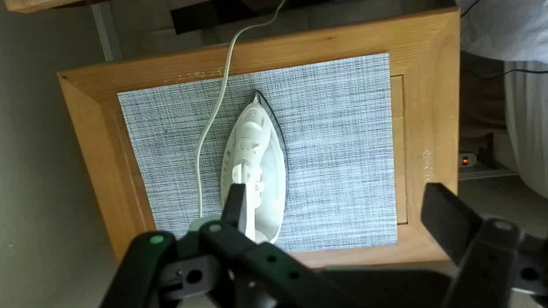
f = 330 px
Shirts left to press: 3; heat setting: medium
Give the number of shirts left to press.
3 shirts
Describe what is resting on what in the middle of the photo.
A white iron is resting on a grey woven mat.
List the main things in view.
iron, cord, grey mat, wooden surface, gripper
If I drew a straight line from the grey woven mat @ (339, 148) to the spot at (216, 81), how long would it be, in inches? Just the number.
9.1
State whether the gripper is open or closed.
open
